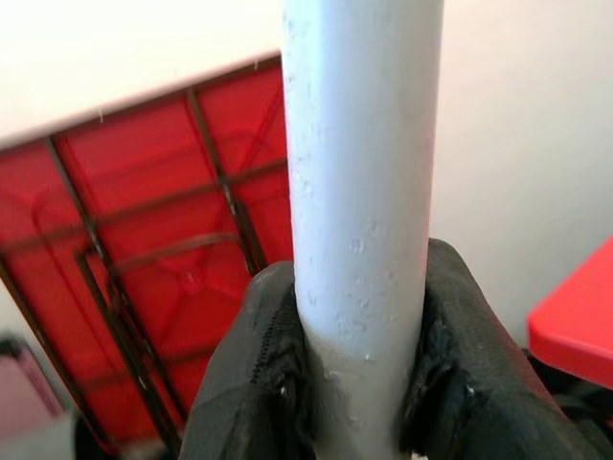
Question: What distance separates point (161, 29) from point (343, 438)? Report lengths in m.
Answer: 0.921

Question: Where along the depth axis is point (161, 29), counting from the camera? Report lengths in m.
Answer: 0.809

Question: Give me the depth of point (464, 269). Report lengths in m.
Answer: 0.075

Question: How far does point (104, 62) lie from the point of view of this shot? Report lengths in m.
Answer: 0.830

Question: From where this photo was taken, how far away is point (343, 438)? Report lengths in m.
Answer: 0.067

Question: Based on this photo, what's the distance between point (464, 269) and point (55, 142)? Report lengths in m.
Answer: 0.986

Question: Estimate the camera's range to point (156, 122). Report lengths in m.
Answer: 0.839

